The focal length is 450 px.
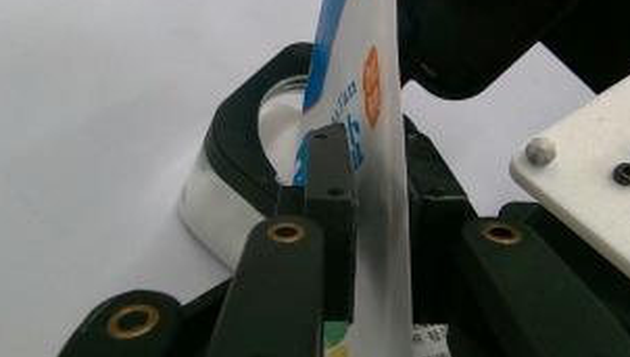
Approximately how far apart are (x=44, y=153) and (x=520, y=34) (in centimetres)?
20.8

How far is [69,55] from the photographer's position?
9.04 inches

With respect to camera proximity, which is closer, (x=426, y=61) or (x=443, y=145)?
(x=426, y=61)

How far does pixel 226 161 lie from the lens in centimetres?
15.2

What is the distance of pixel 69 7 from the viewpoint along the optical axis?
0.790 ft

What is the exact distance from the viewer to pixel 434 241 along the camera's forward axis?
80 millimetres

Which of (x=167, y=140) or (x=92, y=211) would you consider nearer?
(x=92, y=211)

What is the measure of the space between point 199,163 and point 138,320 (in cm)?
11.8

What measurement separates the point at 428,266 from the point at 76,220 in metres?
0.171

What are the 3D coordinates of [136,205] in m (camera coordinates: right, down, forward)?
(-0.083, 0.012, 0.212)

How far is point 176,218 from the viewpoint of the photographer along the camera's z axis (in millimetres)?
218

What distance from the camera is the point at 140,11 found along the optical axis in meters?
0.259

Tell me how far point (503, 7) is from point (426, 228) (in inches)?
4.80

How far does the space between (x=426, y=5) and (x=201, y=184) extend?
0.115m

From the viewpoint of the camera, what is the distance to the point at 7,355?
170 mm

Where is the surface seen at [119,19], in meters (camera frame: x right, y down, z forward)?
(-0.110, -0.089, 0.251)

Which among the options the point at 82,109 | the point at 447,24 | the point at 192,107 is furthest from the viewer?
the point at 192,107

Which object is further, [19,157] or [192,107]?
[192,107]

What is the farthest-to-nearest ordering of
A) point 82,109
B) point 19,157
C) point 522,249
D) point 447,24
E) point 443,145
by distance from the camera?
point 443,145 → point 82,109 → point 19,157 → point 447,24 → point 522,249

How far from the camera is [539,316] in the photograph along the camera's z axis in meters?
0.055

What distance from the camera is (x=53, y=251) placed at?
0.626 ft

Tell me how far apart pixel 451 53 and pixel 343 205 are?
0.419 feet

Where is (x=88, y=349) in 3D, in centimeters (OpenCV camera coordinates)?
(-2.7, 2.0, 5.5)
